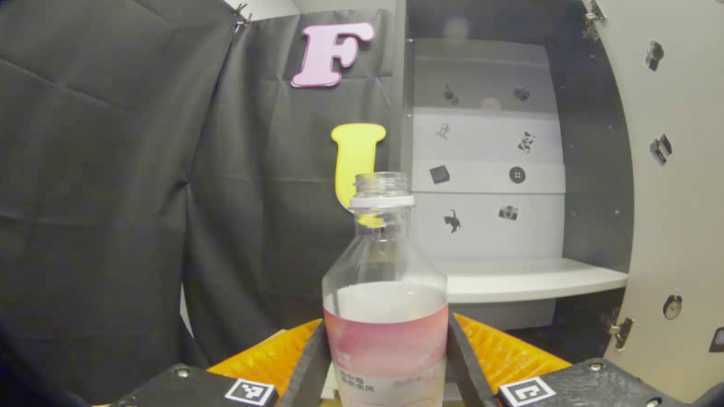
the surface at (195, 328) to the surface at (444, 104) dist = 125.4 centimetres
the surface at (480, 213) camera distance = 61.2 centimetres
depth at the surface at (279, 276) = 91.0 centimetres
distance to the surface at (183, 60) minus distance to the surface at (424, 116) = 16.5 centimetres
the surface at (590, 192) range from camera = 44.3 centimetres
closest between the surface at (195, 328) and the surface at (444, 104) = the surface at (444, 104)
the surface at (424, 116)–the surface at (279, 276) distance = 70.7 centimetres
